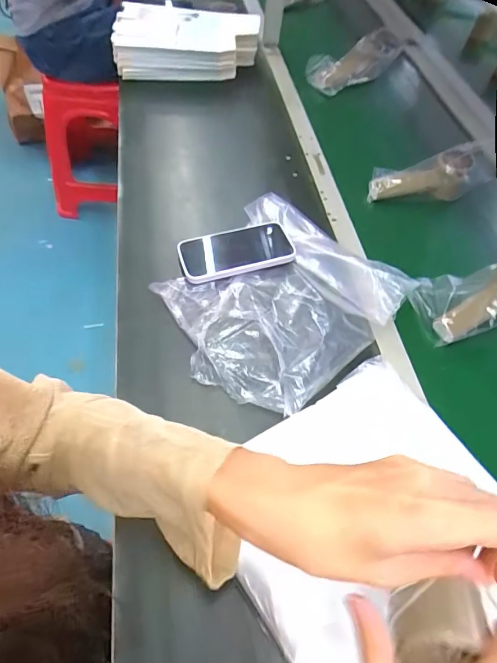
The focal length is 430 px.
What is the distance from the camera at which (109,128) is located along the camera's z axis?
1.64 m

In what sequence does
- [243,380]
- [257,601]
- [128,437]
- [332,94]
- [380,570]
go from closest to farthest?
[380,570]
[128,437]
[257,601]
[243,380]
[332,94]

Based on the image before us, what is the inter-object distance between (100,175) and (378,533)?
194.5 centimetres

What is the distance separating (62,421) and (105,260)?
1.48 m

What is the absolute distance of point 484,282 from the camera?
0.54 metres

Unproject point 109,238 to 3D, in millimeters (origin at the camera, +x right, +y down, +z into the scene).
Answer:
(-524, -350, 1626)

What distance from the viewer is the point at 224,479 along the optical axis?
0.25m

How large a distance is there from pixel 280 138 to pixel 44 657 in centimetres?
73.6

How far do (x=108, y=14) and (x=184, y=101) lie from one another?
0.71 metres

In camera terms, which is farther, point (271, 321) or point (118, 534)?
point (271, 321)

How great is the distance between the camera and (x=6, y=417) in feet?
0.98

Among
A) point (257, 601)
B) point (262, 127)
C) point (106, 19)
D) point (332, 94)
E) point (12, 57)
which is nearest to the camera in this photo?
point (257, 601)

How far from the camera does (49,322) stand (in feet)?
6.00

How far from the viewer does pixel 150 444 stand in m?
0.28

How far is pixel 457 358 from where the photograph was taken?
20.13 inches

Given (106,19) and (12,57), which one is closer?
(106,19)

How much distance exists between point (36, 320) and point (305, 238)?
1.58m

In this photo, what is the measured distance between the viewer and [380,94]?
86.2cm

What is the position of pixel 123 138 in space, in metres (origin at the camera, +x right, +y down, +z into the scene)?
(-0.202, -0.312, 0.697)

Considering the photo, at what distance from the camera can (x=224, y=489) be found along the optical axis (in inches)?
9.71

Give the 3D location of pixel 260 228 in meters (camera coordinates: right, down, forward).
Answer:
(0.016, -0.143, 0.597)

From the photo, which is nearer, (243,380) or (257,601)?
(257,601)

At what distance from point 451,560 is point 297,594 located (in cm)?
16.0
